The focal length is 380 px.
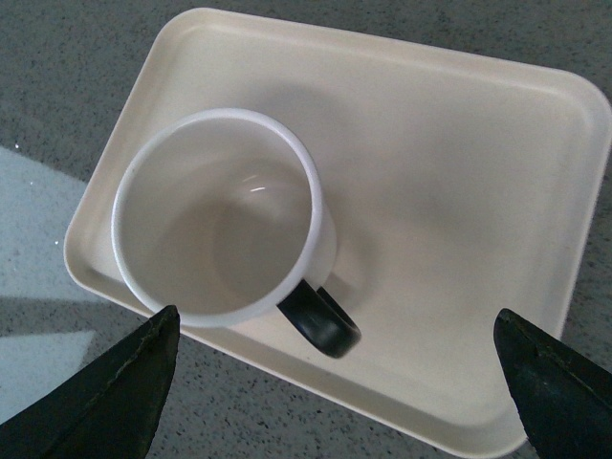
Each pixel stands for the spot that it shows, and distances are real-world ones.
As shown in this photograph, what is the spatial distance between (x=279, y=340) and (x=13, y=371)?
188 millimetres

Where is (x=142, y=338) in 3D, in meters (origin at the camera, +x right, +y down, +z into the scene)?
(-0.036, 0.023, 0.082)

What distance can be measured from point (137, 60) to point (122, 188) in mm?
188

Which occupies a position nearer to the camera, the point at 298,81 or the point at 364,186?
the point at 364,186

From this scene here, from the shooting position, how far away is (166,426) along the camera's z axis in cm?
22.6

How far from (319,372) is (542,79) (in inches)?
8.53

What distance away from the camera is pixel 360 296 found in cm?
22.1

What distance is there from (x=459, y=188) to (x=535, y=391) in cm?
16.0

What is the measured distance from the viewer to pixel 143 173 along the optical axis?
172 mm

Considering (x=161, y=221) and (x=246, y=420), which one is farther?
(x=246, y=420)

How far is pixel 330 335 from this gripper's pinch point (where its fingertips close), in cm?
5.6

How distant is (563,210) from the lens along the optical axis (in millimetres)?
211

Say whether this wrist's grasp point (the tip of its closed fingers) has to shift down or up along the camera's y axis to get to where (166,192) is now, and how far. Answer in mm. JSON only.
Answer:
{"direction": "up", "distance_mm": 42}

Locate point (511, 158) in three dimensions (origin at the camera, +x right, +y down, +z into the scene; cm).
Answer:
(12.2, -4.5, 22.5)

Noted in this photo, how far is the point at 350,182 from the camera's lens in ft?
0.789

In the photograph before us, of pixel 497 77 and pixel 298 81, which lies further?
pixel 298 81

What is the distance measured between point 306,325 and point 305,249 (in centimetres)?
3.2

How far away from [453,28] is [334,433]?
0.265 m

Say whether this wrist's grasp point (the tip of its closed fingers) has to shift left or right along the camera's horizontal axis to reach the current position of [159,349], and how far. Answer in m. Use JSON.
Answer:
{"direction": "left", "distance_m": 0.041}

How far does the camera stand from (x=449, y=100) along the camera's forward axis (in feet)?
0.788

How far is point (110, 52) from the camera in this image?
311 millimetres

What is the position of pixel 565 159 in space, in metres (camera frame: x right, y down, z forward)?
(0.150, -0.043, 0.218)

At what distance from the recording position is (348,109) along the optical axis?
253 millimetres

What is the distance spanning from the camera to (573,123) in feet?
0.727

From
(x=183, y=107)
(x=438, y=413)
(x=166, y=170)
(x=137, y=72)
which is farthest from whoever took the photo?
(x=137, y=72)

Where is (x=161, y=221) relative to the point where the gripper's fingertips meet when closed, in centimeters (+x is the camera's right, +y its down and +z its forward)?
(-7.9, -2.9, 8.6)

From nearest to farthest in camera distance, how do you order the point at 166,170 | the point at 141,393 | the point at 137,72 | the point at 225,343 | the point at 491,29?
the point at 141,393, the point at 166,170, the point at 225,343, the point at 491,29, the point at 137,72
